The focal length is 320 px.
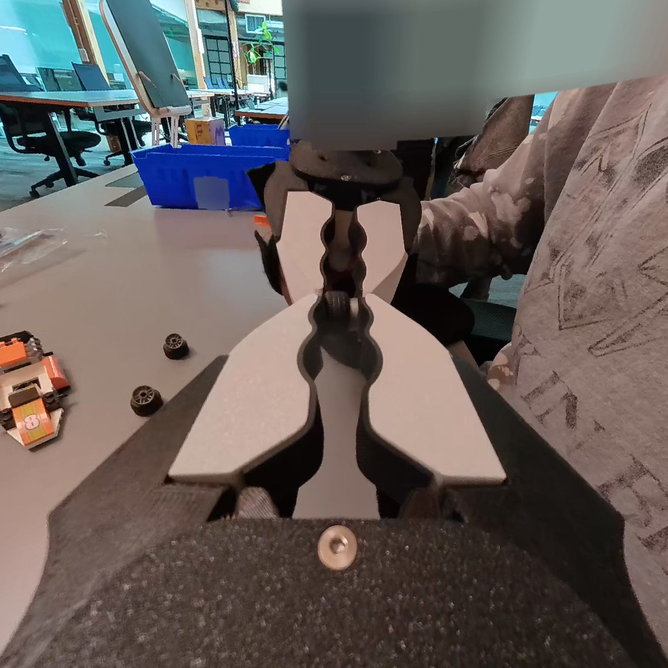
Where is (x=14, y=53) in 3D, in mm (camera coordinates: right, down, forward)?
(-4319, -3811, 4374)

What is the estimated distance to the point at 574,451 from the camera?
18.1 centimetres

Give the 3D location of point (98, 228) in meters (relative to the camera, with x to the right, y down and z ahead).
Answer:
(-0.413, -0.189, 0.573)

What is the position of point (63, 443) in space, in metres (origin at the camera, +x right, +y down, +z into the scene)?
(-0.190, 0.076, 0.236)

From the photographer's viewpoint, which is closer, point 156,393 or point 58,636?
point 58,636

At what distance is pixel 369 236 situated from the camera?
171 mm

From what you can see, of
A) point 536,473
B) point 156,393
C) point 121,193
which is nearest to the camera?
point 536,473

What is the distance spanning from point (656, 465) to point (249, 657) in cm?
18.6

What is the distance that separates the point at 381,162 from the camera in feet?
0.669

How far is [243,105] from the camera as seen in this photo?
13.916 ft

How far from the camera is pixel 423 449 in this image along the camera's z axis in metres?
0.069

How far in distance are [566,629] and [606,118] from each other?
0.283 metres

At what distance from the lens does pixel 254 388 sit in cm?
8.4

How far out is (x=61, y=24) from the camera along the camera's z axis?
14.836 ft

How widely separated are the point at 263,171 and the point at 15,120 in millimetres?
3765

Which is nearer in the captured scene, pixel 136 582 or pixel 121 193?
pixel 136 582

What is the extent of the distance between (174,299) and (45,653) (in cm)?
39.2

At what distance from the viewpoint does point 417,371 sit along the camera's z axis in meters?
0.089

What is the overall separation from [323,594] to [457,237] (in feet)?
1.140

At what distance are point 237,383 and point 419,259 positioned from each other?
0.996 ft

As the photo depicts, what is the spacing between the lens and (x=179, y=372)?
0.972ft

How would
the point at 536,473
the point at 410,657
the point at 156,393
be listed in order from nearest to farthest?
1. the point at 410,657
2. the point at 536,473
3. the point at 156,393
